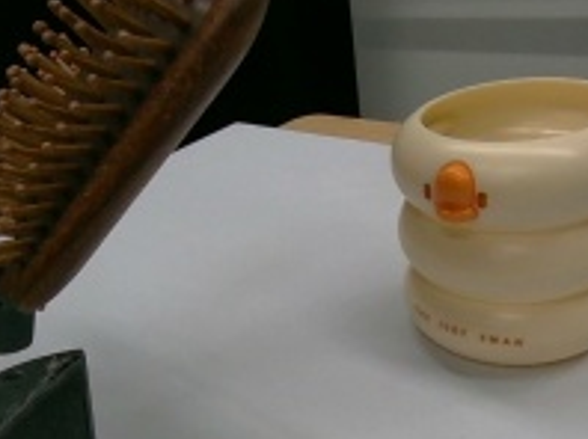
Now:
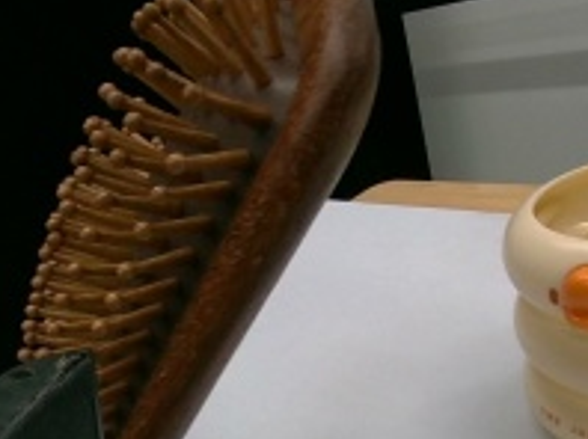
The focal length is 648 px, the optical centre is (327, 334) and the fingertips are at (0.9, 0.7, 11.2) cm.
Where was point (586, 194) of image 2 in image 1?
[476, 114]
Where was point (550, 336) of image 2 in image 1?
[427, 237]
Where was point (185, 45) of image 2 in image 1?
out of view
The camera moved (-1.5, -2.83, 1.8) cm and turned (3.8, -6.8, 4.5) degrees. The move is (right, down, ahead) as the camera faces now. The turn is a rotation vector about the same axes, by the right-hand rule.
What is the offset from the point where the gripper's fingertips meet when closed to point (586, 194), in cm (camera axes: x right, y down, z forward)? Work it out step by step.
Match in image 1: (476, 114)
Lens distortion: small
With the camera's turn undone = (476, 114) rotated by (-3.8, 6.8, -4.5) degrees = (539, 140)
Shift in y = 140 - 194 = -54 px
Pixels from centre = 140 - 334 = -194 px
Depth = (focal length · move down - pixels from centre · move ahead) / shift = (648 · (-2.83) - (-194) · 1.8) / (-54) = (-1833.84 - (-349.2)) / (-54) = -1484.64 / (-54) = 27.5 cm
Right of the camera = (x - centre x) · depth / focal length = (586 - 327) · 27.5 / 648 = 11.0 cm
Down from the camera = (y - centre y) · depth / focal length = (194 - 334) · 27.5 / 648 = -5.9 cm
Offset = (right, down, depth) - fingertips = (11.0, -5.9, 27.5) - (0.9, 0.7, 11.2) = (10.1, -6.6, 16.3) cm
Between the fingers? no
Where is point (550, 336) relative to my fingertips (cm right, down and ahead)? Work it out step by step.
Match in image 1: (427, 237)
Lens distortion: small
With the camera's turn undone = (427, 237) rotated by (-3.8, 6.8, -4.5) degrees = (500, 268)
Shift in y = 268 - 336 = -68 px
Pixels from centre = 268 - 334 = -66 px
Depth = (focal length · move down - pixels from centre · move ahead) / shift = (648 · (-2.83) - (-66) · 1.8) / (-68) = (-1833.84 - (-118.8)) / (-68) = -1715.04 / (-68) = 25.2 cm
Right of the camera = (x - centre x) · depth / focal length = (550 - 327) · 25.2 / 648 = 8.7 cm
Down from the camera = (y - centre y) · depth / focal length = (336 - 334) · 25.2 / 648 = 0.1 cm
Offset = (right, down, depth) - fingertips = (8.7, 0.1, 25.2) - (0.9, 0.7, 11.2) = (7.8, -0.6, 14.0) cm
Between the fingers? no
